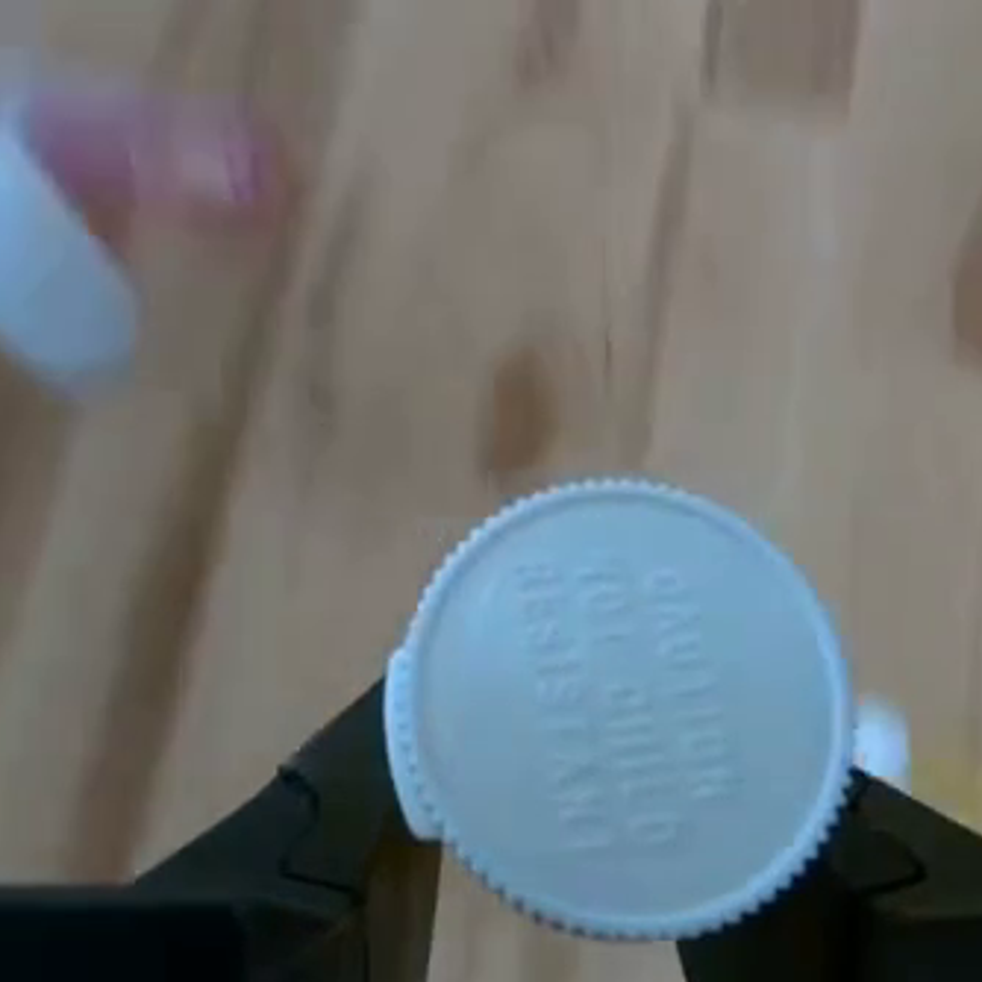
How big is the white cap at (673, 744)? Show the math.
Physical span ≈ 2.8 cm
Endpoints: (440, 573), (815, 848)
Span in pixels = √((815 - 440)² + (848 - 573)²) = 465 px
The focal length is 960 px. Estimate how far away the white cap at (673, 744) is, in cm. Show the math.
Depth = focal length × physical span / span in pixels = 960 × 2.8 / 465 = 5.8 cm
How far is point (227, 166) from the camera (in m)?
0.249
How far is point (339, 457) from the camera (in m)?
0.230
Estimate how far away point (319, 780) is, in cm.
7.3
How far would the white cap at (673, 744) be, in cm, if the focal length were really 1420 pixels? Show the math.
Depth = focal length × physical span / span in pixels = 1420 × 2.8 / 465 = 8.6 cm
